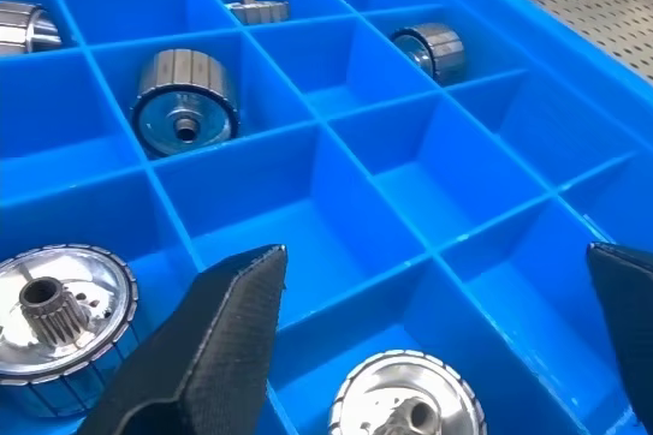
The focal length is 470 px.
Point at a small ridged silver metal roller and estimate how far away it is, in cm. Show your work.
Position in the image: (185, 109)
Edge pixels: (133, 111), (231, 87)
Size in pixels = sqrt((231 - 133)^2 + (111 - 87)^2) = 101 px
Physical size: about 3.2 cm
Depth = focal length * physical size / size in pixels = 470 * 3.2 / 101 = 14.9 cm
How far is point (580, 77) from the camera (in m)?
0.181
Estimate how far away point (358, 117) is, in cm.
15.9
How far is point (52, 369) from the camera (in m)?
0.098
